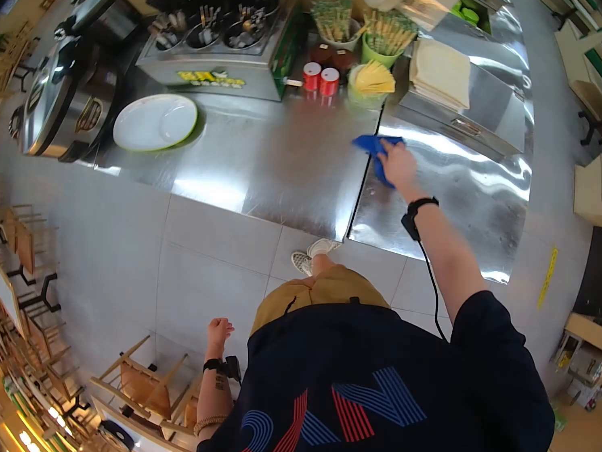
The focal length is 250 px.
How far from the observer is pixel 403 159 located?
21.96 inches

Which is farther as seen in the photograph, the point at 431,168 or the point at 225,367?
the point at 431,168

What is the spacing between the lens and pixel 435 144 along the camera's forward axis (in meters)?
1.220

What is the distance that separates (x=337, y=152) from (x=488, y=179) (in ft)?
1.783

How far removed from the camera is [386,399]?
211mm

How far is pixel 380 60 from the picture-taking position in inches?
21.57

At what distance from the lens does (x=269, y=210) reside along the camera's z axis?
0.682 m

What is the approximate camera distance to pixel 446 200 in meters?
0.658

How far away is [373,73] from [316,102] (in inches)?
7.74

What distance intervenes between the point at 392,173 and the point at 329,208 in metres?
0.197

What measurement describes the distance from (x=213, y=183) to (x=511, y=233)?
1.010m

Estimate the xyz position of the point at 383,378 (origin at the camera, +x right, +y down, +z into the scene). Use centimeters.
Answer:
(9.8, 18.6, 24.7)

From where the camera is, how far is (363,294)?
0.601m

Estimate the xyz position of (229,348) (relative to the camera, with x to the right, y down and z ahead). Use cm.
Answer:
(-55.5, 93.2, 167.3)

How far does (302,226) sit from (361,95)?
1.327ft

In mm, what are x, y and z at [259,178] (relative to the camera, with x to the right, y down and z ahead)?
(-117, -131, 677)

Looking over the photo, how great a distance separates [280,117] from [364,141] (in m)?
0.255

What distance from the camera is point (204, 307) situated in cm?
160.6

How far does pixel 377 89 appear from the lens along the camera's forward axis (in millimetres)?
578
